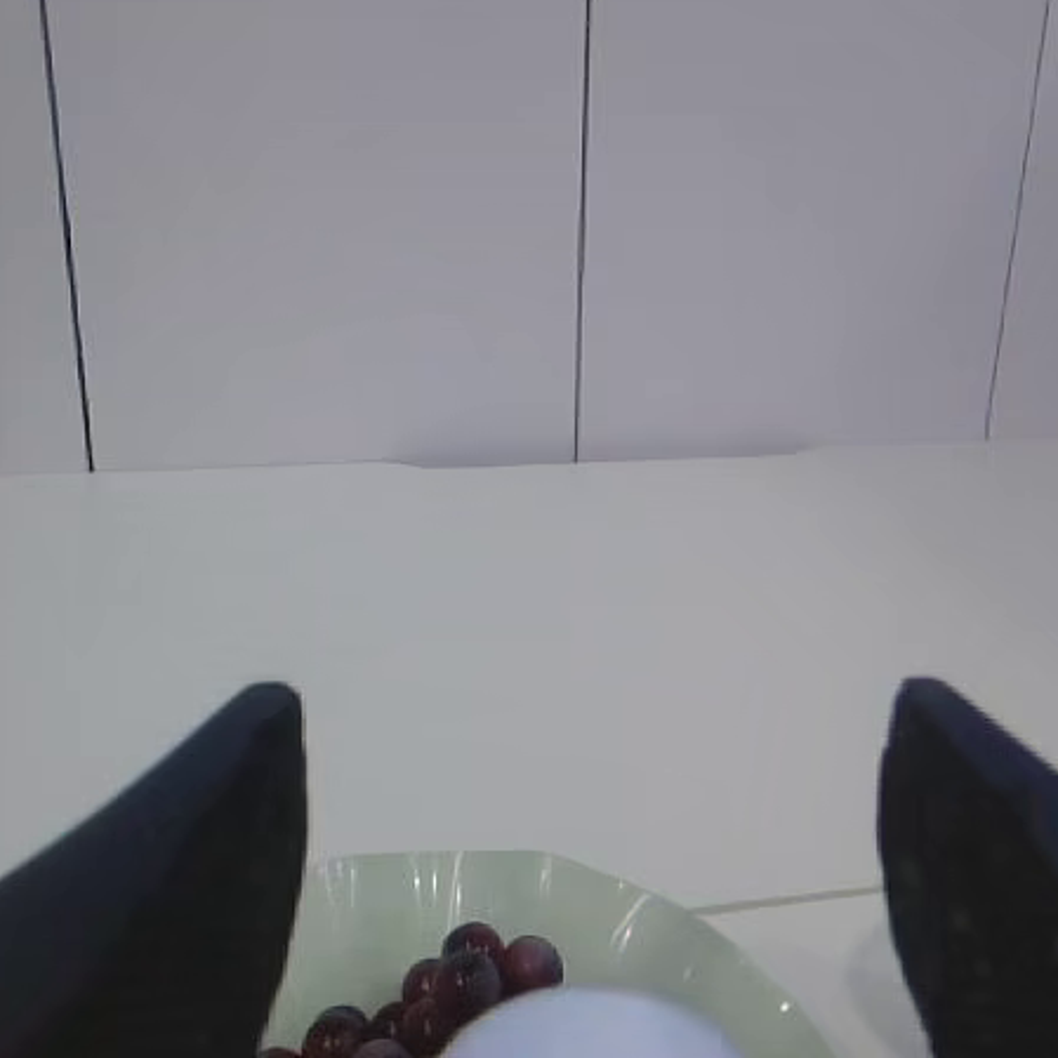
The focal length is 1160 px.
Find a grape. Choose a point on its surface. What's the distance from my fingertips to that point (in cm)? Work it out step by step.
Where the fingertips would meet: pixel (592, 759), depth ~ 12.0 cm
Grape: pixel (531, 962), depth ~ 32.7 cm
Forward = object depth - fingertip depth = 32.7 - 12.0 = 20.7 cm
Right of the fingertips ~ -1.3 cm
Down from the fingertips ~ 11.1 cm
Straight-line distance = sqrt(forward**2 + right**2 + down**2) = sqrt(20.7**2 + (-1.3)**2 + 11.1**2) = 23.5 cm
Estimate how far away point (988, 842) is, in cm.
9.3
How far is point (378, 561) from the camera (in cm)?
77.4
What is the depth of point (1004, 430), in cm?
107.5
